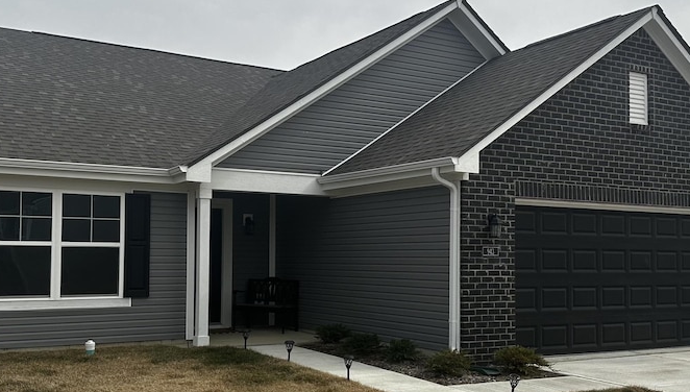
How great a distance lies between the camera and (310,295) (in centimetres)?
1416

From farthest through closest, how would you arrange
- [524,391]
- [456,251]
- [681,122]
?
[681,122] > [456,251] > [524,391]

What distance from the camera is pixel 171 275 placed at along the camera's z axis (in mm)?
12328

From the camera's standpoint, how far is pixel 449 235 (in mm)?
10765

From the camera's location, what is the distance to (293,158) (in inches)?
512

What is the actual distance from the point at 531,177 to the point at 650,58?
3047 mm

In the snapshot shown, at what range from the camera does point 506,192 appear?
1113 cm

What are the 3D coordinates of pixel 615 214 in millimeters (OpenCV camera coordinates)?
(3992, 265, 12432)

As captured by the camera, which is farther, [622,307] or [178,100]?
[178,100]

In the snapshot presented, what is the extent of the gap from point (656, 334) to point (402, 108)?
5.31 metres

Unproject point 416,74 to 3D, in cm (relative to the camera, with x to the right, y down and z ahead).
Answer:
(122, -209, 1425)

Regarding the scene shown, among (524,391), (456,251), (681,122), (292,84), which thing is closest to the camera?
(524,391)

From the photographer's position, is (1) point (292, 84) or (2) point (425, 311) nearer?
(2) point (425, 311)

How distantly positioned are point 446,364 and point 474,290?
1.31 m

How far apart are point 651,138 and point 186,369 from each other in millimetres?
7633

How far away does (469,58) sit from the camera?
1488 cm

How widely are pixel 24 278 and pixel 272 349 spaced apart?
3576 millimetres

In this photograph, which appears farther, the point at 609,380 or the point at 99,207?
the point at 99,207

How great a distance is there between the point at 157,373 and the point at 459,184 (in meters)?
4.40

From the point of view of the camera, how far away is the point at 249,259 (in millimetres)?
15042

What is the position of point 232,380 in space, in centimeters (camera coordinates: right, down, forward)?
(-125, 205, 933)

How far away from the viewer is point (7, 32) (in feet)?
52.7

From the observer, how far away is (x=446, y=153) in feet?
35.1
